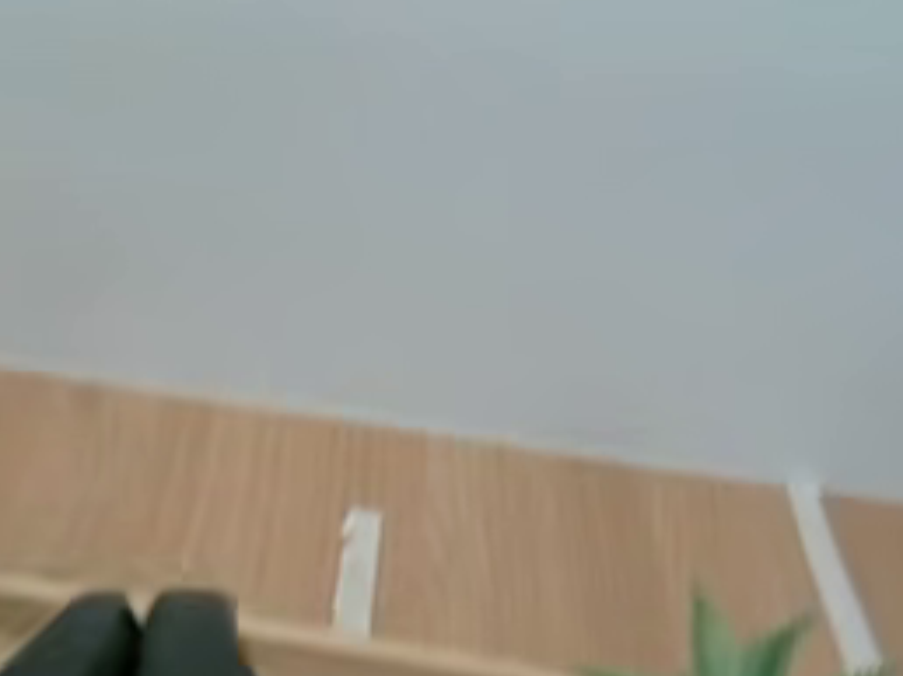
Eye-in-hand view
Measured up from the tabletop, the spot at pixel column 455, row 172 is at 10.8 cm.
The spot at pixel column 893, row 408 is 3.9 cm above the tabletop.
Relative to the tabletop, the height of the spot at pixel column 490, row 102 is 13.5 cm.
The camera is 28.7 cm above the tabletop.
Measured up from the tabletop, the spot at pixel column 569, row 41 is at 16.0 cm.
